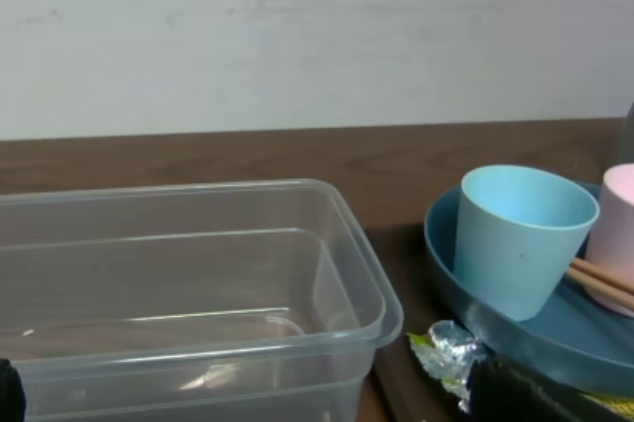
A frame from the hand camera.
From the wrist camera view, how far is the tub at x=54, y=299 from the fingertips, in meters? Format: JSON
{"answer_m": 0.258}
